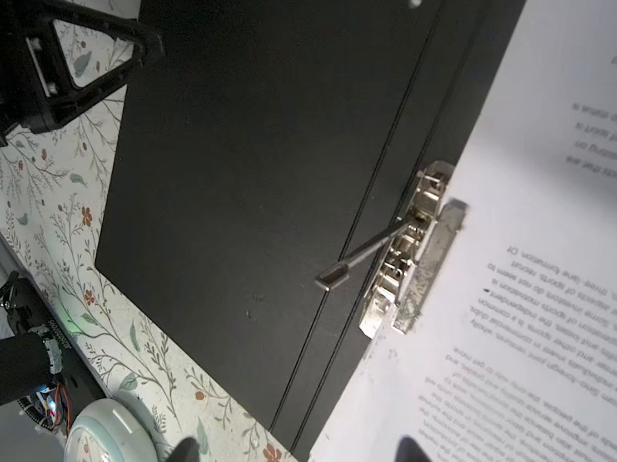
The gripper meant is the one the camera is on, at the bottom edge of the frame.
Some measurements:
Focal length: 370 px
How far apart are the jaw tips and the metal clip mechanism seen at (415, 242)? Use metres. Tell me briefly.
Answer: It measures 0.134m.
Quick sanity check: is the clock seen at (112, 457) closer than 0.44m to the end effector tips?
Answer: Yep
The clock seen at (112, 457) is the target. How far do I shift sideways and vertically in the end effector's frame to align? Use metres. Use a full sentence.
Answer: It's 0.157m to the left and 0.208m down in the gripper's frame.
